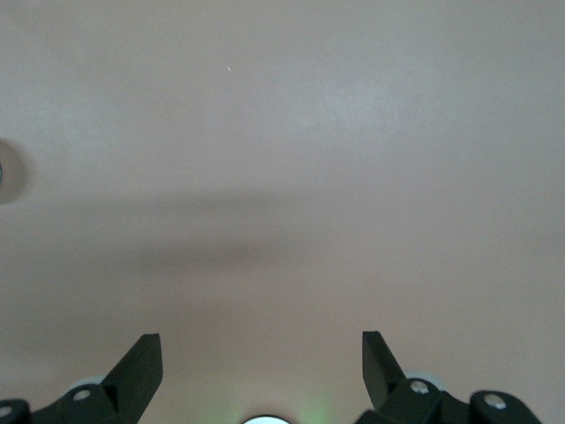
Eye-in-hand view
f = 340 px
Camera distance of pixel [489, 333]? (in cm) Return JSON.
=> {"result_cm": 65.3}
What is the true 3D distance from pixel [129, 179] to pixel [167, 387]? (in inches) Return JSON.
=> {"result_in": 16.9}
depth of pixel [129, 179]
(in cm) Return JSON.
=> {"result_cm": 62.0}
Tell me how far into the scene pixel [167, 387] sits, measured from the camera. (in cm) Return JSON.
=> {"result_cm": 69.9}
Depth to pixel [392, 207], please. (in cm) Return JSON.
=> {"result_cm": 61.3}
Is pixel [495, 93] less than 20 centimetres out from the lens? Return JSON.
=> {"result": false}
